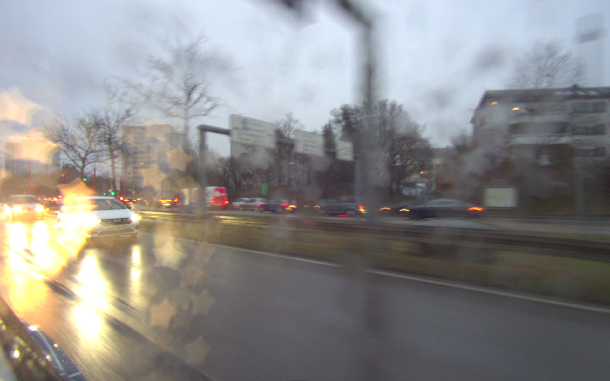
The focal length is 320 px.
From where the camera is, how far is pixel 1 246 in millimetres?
9800

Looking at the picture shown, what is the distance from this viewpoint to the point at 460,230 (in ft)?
19.8

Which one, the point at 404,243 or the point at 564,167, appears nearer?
the point at 404,243

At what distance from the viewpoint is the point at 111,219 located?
37.5ft

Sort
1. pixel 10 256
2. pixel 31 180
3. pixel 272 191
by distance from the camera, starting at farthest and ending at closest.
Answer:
pixel 31 180 > pixel 272 191 > pixel 10 256

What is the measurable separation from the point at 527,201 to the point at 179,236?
30821mm

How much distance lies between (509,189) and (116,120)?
34.9m

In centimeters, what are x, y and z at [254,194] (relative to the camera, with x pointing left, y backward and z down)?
(814, -5559, 94)

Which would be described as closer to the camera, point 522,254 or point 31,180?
point 522,254

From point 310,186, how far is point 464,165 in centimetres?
2221

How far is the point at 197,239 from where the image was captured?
10309 millimetres

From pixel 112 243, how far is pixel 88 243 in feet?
2.59

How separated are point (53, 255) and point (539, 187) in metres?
34.6

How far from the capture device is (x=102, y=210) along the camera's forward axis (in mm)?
11647

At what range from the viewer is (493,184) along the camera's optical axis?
29.3 m

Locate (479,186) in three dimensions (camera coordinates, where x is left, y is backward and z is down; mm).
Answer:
(-18424, -32570, -280)

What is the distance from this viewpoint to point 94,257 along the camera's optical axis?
10976mm

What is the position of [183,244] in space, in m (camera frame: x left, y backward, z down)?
(4.82, -13.06, 2.19)

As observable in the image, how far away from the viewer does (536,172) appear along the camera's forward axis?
28557 millimetres

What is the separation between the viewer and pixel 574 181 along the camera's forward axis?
29.9 m

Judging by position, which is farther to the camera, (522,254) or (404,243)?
(404,243)

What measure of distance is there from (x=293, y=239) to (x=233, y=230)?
3081mm

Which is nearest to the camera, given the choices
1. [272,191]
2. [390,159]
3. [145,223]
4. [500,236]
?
[500,236]
